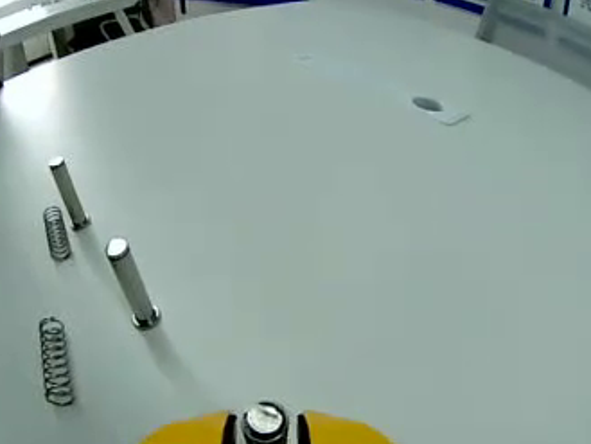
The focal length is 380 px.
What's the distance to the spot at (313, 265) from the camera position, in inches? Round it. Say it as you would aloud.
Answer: Nine inches
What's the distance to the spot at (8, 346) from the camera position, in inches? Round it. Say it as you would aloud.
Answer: Seven inches
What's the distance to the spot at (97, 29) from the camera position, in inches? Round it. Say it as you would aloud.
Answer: Eighty-one inches
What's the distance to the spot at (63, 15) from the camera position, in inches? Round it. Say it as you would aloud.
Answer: Sixty-three inches
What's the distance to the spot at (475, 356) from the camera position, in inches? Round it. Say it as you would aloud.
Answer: Seven inches
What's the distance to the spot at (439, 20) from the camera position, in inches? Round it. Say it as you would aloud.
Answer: Seventy-six inches
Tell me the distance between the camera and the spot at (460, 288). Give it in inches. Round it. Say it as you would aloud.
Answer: Nine inches
